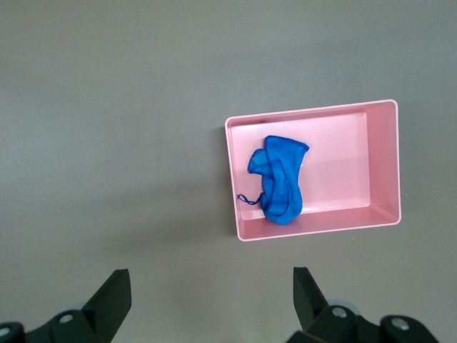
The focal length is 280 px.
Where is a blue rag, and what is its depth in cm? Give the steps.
Pixel: (276, 162)
Opposite edges: (265, 215), (291, 139)
Apparent span = sqrt((291 - 265)^2 + (215 - 139)^2) = 80 px
Actual span ≈ 17.2 cm
Depth = focal length * actual span / apparent span = 280 * 17.2 / 80 = 60.2 cm
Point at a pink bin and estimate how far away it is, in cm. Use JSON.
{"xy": [350, 171], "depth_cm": 61.9}
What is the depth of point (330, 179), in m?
0.62
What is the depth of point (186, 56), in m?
0.59
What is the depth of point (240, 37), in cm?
58.2
